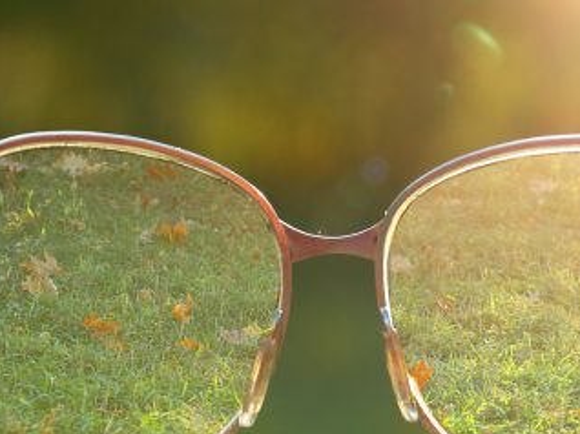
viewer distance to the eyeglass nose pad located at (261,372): 142 millimetres
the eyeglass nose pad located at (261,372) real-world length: 20 millimetres
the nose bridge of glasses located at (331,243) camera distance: 142 millimetres
